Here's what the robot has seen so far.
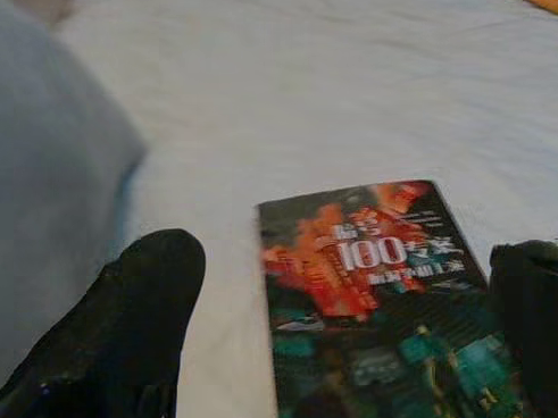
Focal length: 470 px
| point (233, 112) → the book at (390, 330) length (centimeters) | 31.4 |
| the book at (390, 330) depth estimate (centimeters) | 27.4 |
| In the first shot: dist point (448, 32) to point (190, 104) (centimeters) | 39.7 |
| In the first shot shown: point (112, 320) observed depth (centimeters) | 6.7 |
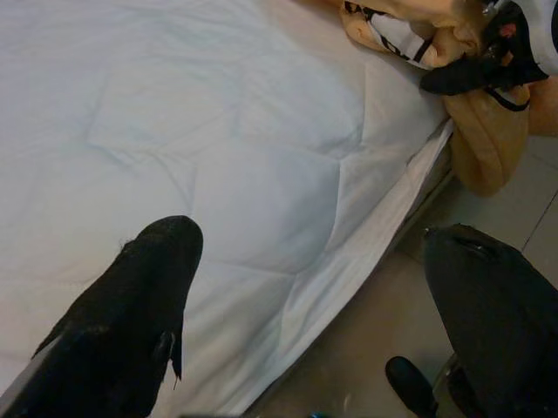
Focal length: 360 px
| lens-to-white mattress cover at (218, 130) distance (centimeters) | 29.6 |
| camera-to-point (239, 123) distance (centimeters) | 30.1 |
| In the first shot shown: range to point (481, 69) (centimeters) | 56.3 |
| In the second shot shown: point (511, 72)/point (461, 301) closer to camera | point (461, 301) |
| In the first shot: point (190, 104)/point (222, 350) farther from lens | point (190, 104) |
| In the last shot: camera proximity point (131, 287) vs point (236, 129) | point (131, 287) |
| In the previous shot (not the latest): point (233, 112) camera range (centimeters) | 50.5 |
